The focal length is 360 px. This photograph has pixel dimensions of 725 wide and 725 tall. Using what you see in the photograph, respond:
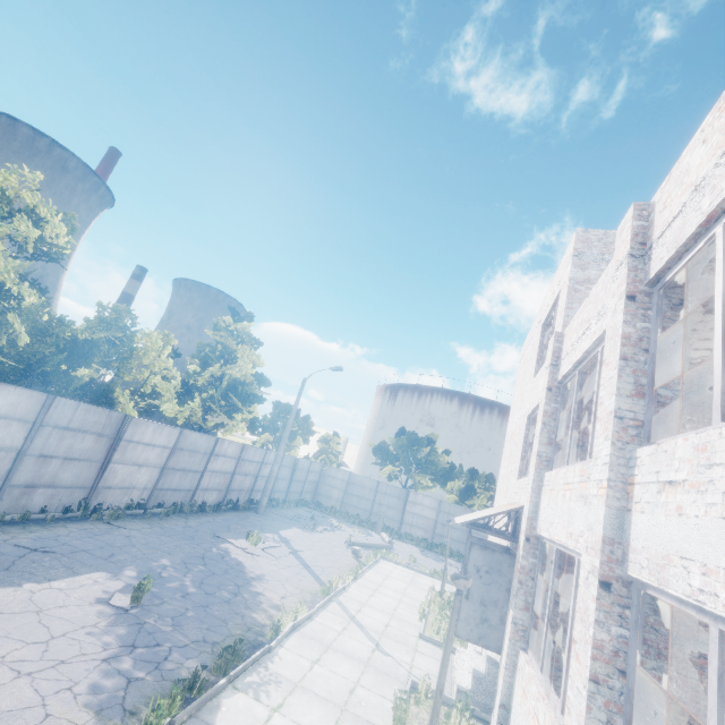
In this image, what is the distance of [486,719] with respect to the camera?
25.9ft

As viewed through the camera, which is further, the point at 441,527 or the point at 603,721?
the point at 441,527

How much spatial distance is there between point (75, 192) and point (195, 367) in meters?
74.1

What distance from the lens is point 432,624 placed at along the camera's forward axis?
40.7 feet

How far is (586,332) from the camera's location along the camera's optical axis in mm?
7156

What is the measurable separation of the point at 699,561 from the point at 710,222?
3.21m

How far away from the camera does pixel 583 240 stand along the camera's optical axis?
1033 centimetres

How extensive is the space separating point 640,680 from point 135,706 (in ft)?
22.6

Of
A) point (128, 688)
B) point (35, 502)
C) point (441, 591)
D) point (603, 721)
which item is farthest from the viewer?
point (441, 591)

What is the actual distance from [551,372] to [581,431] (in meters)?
1.63

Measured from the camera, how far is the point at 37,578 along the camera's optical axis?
823cm

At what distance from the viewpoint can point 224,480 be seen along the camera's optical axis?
2108 centimetres

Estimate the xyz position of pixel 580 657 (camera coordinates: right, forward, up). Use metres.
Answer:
(2.36, 3.93, -3.20)

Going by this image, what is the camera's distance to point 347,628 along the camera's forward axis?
1042 cm

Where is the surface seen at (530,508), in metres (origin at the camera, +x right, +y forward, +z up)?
(3.78, 8.15, -3.27)

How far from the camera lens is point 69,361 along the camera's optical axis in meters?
16.3

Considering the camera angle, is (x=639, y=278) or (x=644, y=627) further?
(x=639, y=278)

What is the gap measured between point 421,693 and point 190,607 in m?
5.81

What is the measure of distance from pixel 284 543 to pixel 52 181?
84619 millimetres

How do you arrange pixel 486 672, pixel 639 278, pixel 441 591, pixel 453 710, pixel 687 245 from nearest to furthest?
pixel 687 245, pixel 639 278, pixel 453 710, pixel 486 672, pixel 441 591

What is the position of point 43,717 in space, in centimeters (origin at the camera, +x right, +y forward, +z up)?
(-435, 495, -485)

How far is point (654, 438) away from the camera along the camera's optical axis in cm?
412

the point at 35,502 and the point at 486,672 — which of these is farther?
the point at 35,502
